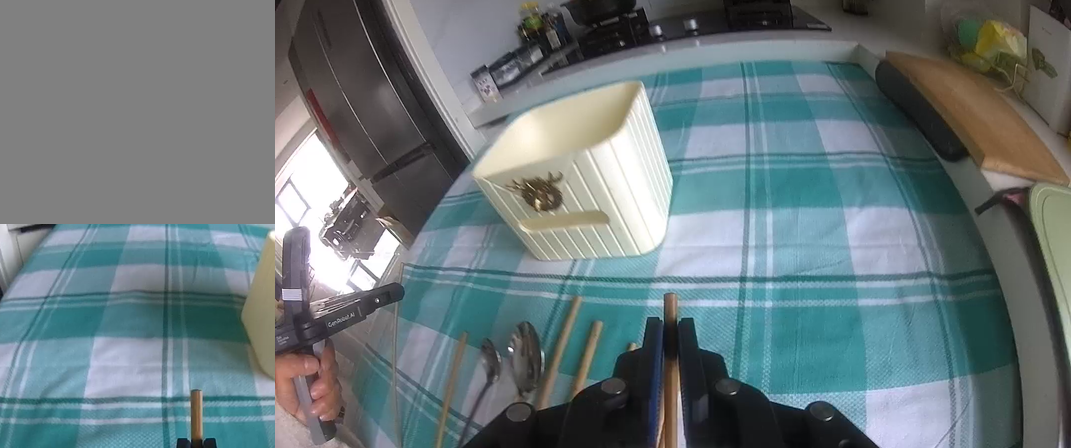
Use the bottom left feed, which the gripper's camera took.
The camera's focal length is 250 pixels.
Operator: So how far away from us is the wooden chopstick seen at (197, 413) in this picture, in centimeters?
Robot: Around 12.6 centimeters
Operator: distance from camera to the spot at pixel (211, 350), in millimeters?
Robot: Around 278 millimeters
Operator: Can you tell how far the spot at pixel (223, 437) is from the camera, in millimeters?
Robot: Around 206 millimeters
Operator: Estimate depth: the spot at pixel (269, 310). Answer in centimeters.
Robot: Around 23.9 centimeters
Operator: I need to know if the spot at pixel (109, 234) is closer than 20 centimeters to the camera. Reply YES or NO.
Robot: NO
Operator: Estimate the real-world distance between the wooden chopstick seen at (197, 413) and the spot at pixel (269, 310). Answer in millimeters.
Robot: Around 169 millimeters
